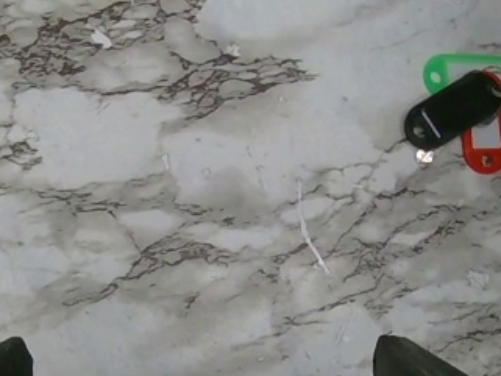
Input: Where does the red carabiner at (x=484, y=158) sit, left or right, with respect to the gripper?
Output: Right.
Input: From where this photo was taken, how far away is the red carabiner at (x=484, y=158)? No need to be exact.
Output: Approximately 283 mm.
